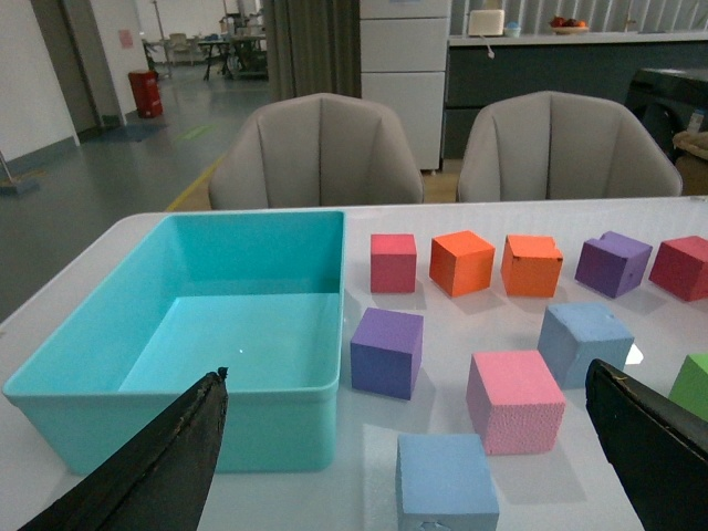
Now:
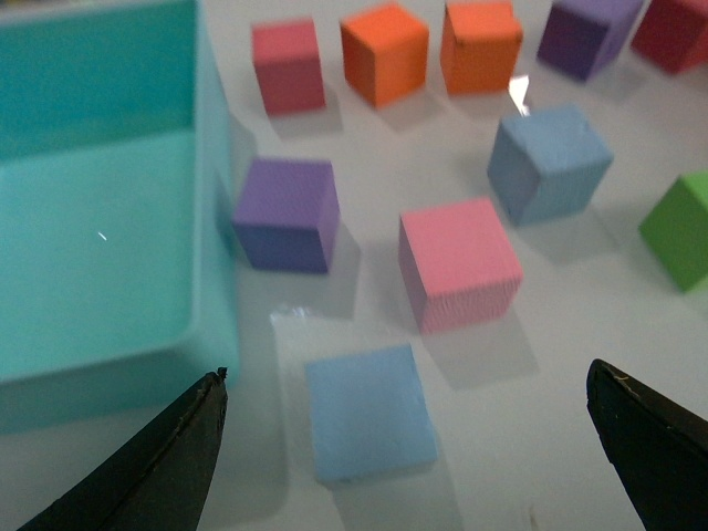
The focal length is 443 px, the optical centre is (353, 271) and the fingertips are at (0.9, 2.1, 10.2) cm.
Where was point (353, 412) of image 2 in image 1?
[434, 470]
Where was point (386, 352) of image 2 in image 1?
[460, 436]
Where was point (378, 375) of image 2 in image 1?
[454, 450]
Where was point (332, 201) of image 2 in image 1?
[420, 344]
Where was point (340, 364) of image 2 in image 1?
[424, 439]
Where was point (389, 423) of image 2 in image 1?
[462, 482]
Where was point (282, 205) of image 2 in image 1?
[388, 336]
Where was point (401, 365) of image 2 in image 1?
[471, 446]
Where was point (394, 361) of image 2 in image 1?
[466, 442]
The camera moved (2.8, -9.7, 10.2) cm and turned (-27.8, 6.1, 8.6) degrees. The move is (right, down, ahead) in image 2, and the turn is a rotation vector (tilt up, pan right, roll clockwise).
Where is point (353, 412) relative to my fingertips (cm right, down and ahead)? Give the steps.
In image 1: (434, 470)
Lens distortion: small
Corrected for the turn = (434, 470) rotated by (27.8, -6.1, -8.6) degrees = (391, 233)
Disparity in y = 233 - 412 = -179 px
Pixels from centre = 233 - 271 = -38 px
Depth = (focal length * move down - pixels from centre * move ahead) / disparity = (443 * (-9.7) - (-38) * 10.2) / (-179) = (-4297.1 - (-387.6)) / (-179) = -3909.5 / (-179) = 21.8 cm
Right of the camera = (x - centre x) * depth / focal length = (353 - 353) * 21.8 / 443 = 0.0 cm
Down from the camera = (y - centre y) * depth / focal length = (412 - 271) * 21.8 / 443 = 6.9 cm
From the fingertips = (right, down, depth) - fingertips = (0.0, 6.9, 21.8) - (0.9, 2.1, 10.2) = (-0.9, 4.8, 11.6) cm
Between the fingers? no
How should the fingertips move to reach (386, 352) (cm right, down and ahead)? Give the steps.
In image 1: (460, 436)
Lens distortion: small
Corrected for the turn = (460, 436) rotated by (27.8, -6.1, -8.6) degrees = (413, 200)
Disparity in y = 200 - 352 = -152 px
Pixels from centre = 200 - 271 = -71 px
Depth = (focal length * move down - pixels from centre * move ahead) / disparity = (443 * (-9.7) - (-71) * 10.2) / (-152) = (-4297.1 - (-724.2)) / (-152) = -3572.9 / (-152) = 23.5 cm
Right of the camera = (x - centre x) * depth / focal length = (386 - 353) * 23.5 / 443 = 1.8 cm
Down from the camera = (y - centre y) * depth / focal length = (352 - 271) * 23.5 / 443 = 4.3 cm
From the fingertips = (right, down, depth) - fingertips = (1.8, 4.3, 23.5) - (0.9, 2.1, 10.2) = (0.9, 2.2, 13.3) cm
Between the fingers? no
